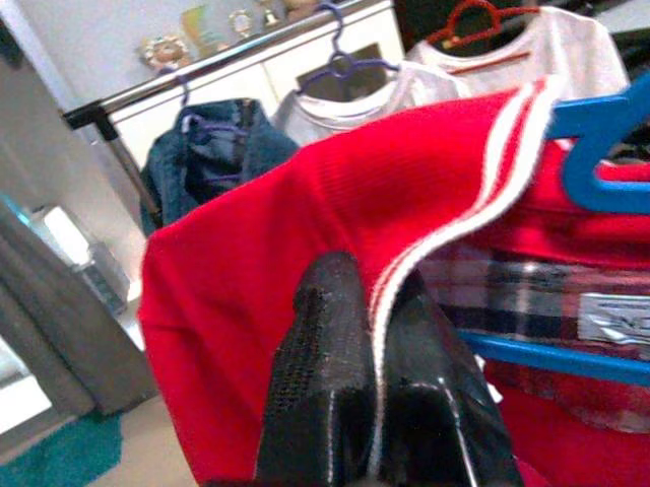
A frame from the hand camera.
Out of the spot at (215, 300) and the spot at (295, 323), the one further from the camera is the spot at (215, 300).
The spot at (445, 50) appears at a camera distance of 751 mm.
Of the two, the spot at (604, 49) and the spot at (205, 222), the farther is the spot at (604, 49).
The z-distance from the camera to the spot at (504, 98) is 82 mm.
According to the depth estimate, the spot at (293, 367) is 63 mm from the camera.
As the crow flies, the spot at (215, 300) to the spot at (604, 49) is 779 mm.
